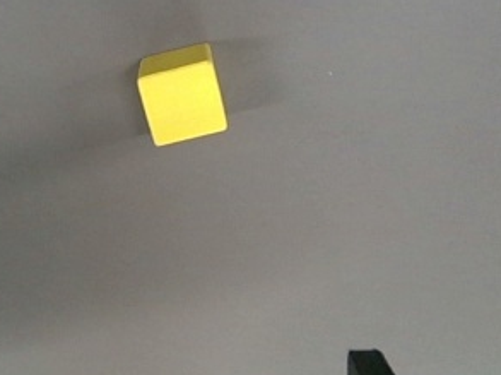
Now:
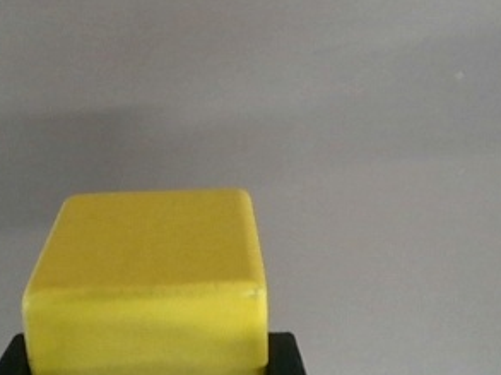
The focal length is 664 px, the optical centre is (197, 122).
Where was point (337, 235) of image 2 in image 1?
[271, 179]
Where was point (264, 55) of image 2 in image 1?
[215, 69]
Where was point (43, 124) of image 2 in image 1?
[87, 117]
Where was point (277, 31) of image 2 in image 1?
[222, 54]
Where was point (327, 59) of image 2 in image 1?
[252, 69]
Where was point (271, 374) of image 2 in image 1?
on the gripper
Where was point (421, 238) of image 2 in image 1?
[324, 178]
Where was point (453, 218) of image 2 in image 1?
[342, 164]
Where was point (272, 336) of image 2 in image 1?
on the gripper
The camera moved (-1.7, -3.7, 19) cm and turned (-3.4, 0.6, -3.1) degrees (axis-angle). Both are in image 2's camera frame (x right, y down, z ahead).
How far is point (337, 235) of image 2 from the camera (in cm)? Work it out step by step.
Same point in image 1: (271, 179)
Lens distortion: small
Without the rotation = (271, 179) rotated by (3.4, -0.6, 3.1) degrees = (262, 143)
Disparity in y = 143 − 235 = -92 px
Pixels from centre = 143 − 122 = 21 px
Depth = (focal length × move down − pixels from centre × move ahead) ÷ disparity = (664 × (-3.7) − 21 × 19) ÷ (-92) = (-2456.8 − 399) ÷ (-92) = -2855.8 ÷ (-92) = 31.0 cm
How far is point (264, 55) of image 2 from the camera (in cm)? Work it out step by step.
Same point in image 1: (215, 69)
Lens distortion: small
Without the rotation = (215, 69) rotated by (3.4, -0.6, 3.1) degrees = (212, 30)
Disparity in x = 212 − 264 = -52 px
Pixels from centre = 212 − 197 = 15 px
Depth = (focal length × move right − pixels from centre × move ahead) ÷ disparity = (664 × (-1.7) − 15 × 19) ÷ (-52) = (-1128.8 − 285) ÷ (-52) = -1413.8 ÷ (-52) = 27.2 cm
